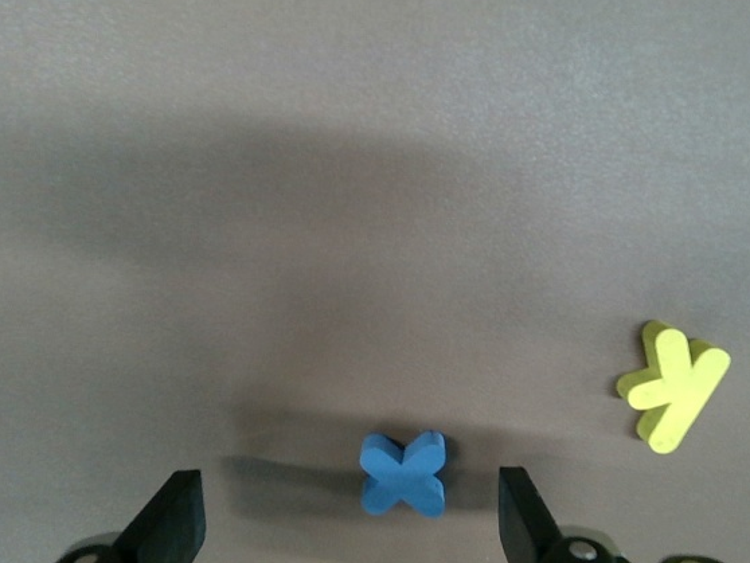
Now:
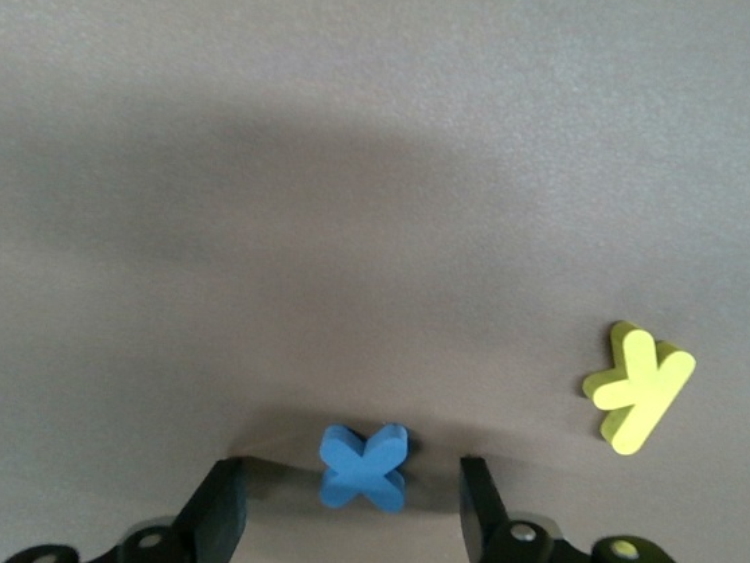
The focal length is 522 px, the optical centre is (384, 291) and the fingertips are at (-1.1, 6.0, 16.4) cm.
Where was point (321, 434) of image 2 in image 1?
[361, 443]
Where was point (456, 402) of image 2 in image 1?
[491, 407]
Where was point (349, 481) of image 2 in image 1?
[390, 488]
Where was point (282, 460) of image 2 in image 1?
[323, 465]
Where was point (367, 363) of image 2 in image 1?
[402, 372]
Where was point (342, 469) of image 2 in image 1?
[382, 477]
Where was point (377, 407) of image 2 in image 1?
[413, 415]
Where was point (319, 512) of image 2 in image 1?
[360, 519]
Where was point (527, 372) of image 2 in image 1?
[560, 375]
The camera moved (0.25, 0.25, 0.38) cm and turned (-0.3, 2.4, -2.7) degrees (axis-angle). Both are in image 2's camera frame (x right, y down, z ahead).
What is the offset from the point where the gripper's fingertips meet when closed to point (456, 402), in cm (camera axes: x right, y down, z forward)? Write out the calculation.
In image 1: (491, 407)
Lens distortion: small
With the camera's turn undone = (491, 407) rotated by (0.3, -2.4, 2.7) degrees = (463, 408)
Disparity in x = 463 - 456 = 7 px, too small to triangulate
Estimated depth ~ 14.8 cm
Right of the camera = (x - centre x) * depth / focal length = (456 - 384) * 14.8 / 522 = 2.0 cm
Down from the camera = (y - centre y) * depth / focal length = (402 - 291) * 14.8 / 522 = 3.1 cm
From the fingertips = (right, down, depth) - fingertips = (2.0, 3.1, 14.8) - (-1.1, 6.0, 16.4) = (3.1, -2.9, -1.6) cm
Would closing now pinch that exact spot? no
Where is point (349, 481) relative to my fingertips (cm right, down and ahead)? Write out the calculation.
In image 1: (390, 488)
Lens distortion: small
With the camera's turn undone = (390, 488) rotated by (0.3, -2.4, 2.7) degrees = (359, 485)
Disparity in x = 359 - 349 = 10 px
Pixels from centre = 359 - 384 = -25 px
Depth = (focal length * move right - pixels from centre * move ahead) / disparity = (522 * 0.25 - (-25) * 0.38) / 10 = (130.5 - (-9.5)) / 10 = 140 / 10 = 14.0 cm
Right of the camera = (x - centre x) * depth / focal length = (349 - 384) * 14.0 / 522 = -0.9 cm
Down from the camera = (y - centre y) * depth / focal length = (481 - 291) * 14.0 / 522 = 5.1 cm
From the fingertips = (right, down, depth) - fingertips = (-0.9, 5.1, 14.0) - (-1.1, 6.0, 16.4) = (0.2, -0.9, -2.4) cm
Would closing now pinch that exact spot? maybe
